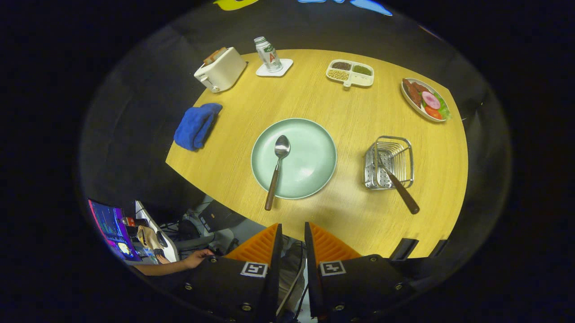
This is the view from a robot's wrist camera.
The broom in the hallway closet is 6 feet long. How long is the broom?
The broom is 6 feet long.
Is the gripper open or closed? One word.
Open
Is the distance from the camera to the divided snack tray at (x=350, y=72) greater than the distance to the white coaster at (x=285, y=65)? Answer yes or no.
No.
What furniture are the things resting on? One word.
Table
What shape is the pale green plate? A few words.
Round and flat
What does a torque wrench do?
It tightens a bolt or nut to a specific torque.
